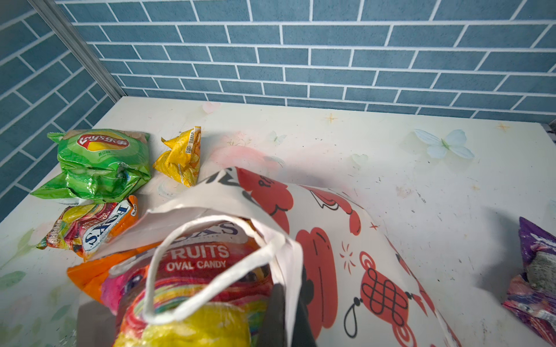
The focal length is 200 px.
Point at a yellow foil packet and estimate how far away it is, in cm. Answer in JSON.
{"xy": [178, 164], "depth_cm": 37.4}
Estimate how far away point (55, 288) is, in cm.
32.1
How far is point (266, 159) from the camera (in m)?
0.432
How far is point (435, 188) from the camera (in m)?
0.368
